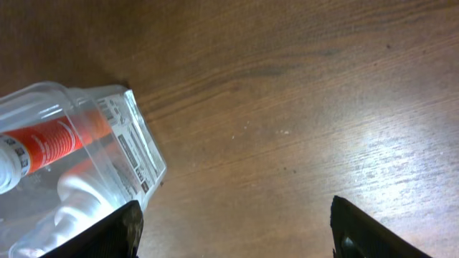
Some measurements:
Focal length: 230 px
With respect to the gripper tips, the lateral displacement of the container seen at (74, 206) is 0.104 m to the left.
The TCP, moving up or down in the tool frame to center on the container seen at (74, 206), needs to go 0.042 m down.
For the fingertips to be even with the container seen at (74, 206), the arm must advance 0.048 m.
